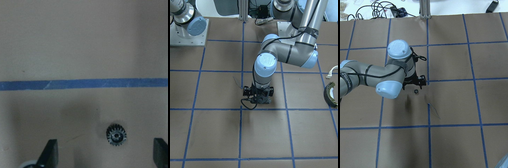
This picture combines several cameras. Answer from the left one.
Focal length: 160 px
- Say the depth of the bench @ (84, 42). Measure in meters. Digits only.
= 0.168
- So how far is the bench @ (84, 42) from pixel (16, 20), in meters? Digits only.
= 0.071
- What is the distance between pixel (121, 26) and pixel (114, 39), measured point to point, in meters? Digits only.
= 0.015
